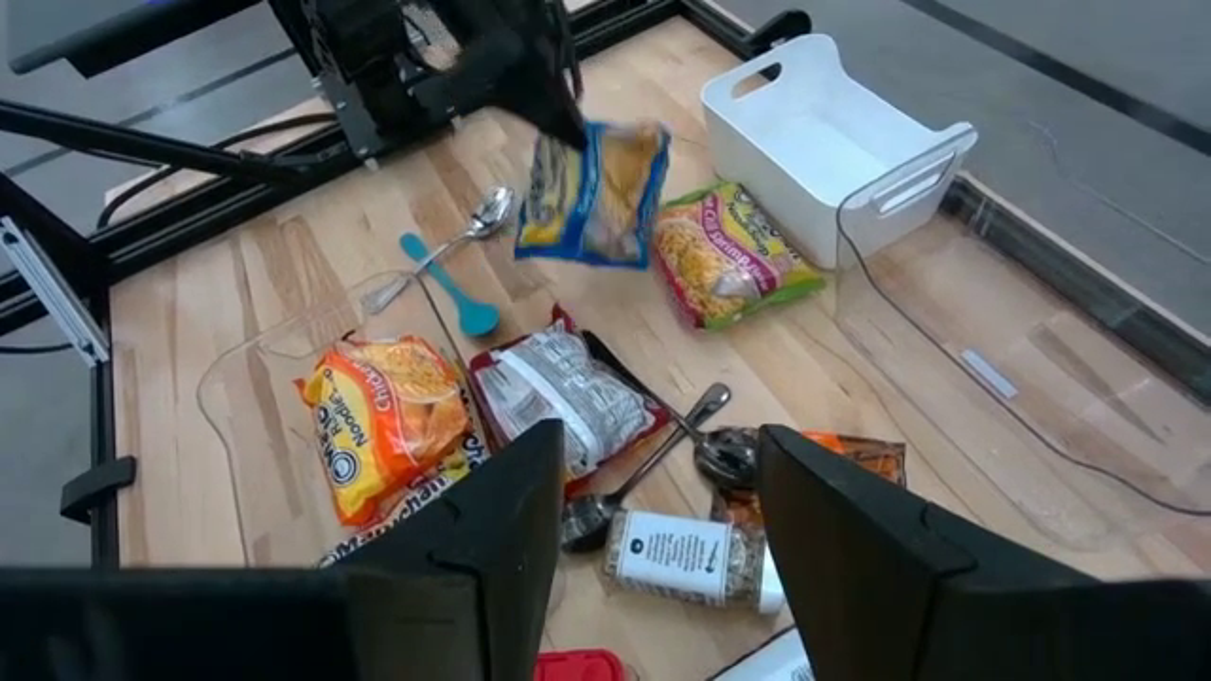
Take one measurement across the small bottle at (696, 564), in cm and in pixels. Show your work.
Physical size ≈ 4.5 cm
Edge pixels: (691, 600), (704, 521)
Size in pixels = √((704 - 691)² + (600 - 521)²) = 80 px
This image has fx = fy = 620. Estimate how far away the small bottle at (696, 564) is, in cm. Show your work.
Depth = focal length × physical size / size in pixels = 620 × 4.5 / 80 = 34.9 cm
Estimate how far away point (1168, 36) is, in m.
1.877
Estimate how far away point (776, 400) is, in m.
0.458
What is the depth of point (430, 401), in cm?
41.6
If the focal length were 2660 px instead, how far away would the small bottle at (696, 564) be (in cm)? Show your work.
Depth = focal length × physical size / size in pixels = 2660 × 4.5 / 80 = 149.6 cm
